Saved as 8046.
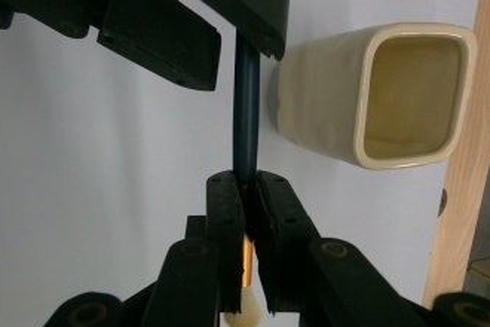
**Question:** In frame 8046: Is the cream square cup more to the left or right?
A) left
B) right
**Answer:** B

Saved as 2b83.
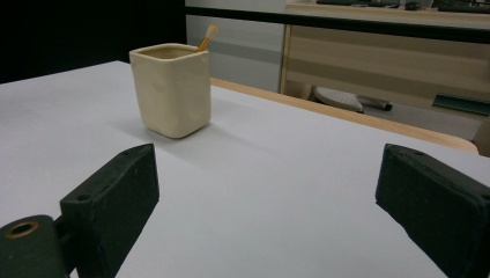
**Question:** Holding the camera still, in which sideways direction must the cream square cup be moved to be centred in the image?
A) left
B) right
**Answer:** B

